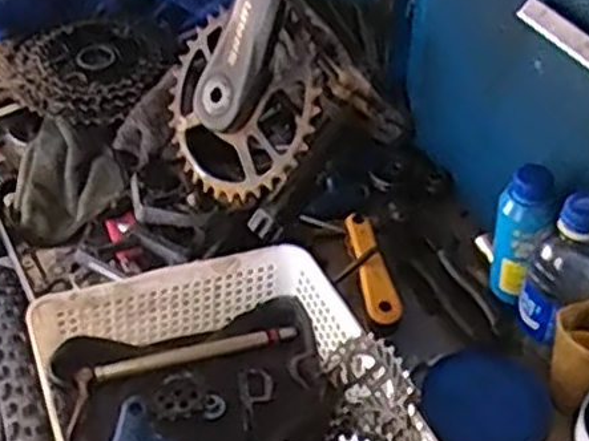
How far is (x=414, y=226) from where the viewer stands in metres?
0.844

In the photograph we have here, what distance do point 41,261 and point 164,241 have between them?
0.414 ft

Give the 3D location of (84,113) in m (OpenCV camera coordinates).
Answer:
(-0.213, -0.108, 0.868)

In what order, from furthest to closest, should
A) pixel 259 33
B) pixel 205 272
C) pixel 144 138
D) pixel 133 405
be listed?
1. pixel 144 138
2. pixel 205 272
3. pixel 133 405
4. pixel 259 33

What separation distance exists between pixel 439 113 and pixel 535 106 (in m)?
0.149

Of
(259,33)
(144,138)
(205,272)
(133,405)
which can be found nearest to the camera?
(259,33)

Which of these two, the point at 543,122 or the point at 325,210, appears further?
the point at 325,210

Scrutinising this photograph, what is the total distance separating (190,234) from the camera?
844 millimetres

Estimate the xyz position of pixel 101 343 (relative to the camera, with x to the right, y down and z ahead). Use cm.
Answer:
(-16.1, 10.3, 71.2)

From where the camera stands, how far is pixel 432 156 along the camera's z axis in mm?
917

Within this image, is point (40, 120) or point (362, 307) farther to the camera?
point (40, 120)

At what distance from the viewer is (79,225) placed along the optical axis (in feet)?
2.801

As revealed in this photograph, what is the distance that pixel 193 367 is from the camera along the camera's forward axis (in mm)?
725

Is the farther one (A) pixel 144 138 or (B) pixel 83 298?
(A) pixel 144 138

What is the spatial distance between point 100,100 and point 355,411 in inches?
16.54

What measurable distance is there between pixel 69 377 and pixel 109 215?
203 millimetres

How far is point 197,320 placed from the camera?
75.4cm

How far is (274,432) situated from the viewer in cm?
69.1

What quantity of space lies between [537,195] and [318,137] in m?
0.204

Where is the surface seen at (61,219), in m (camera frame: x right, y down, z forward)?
(-0.242, -0.001, 0.888)

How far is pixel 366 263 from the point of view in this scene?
0.790 m

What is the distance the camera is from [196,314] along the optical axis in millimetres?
750

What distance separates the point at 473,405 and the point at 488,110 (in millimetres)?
273
